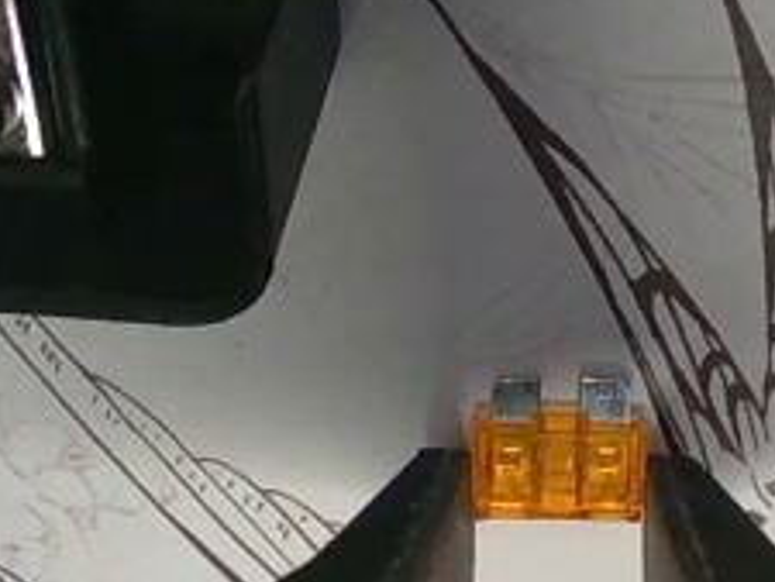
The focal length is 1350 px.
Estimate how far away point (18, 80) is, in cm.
9.4
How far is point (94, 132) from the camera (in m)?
0.097
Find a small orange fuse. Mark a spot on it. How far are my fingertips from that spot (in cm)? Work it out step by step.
Where the fingertips would meet: at (509, 477), depth ≈ 15.0 cm
Small orange fuse: at (545, 456), depth ≈ 14.6 cm
Ahead = object depth − fingertip depth = 14.6 − 15.0 = -0.4 cm
Right of the fingertips ≈ 0.4 cm
Down from the fingertips ≈ -0.3 cm
Distance = √(ahead² + right² + down²) = √((-0.4)² + 0.4² + (-0.3)²) = 0.6 cm
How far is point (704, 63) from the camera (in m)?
0.120
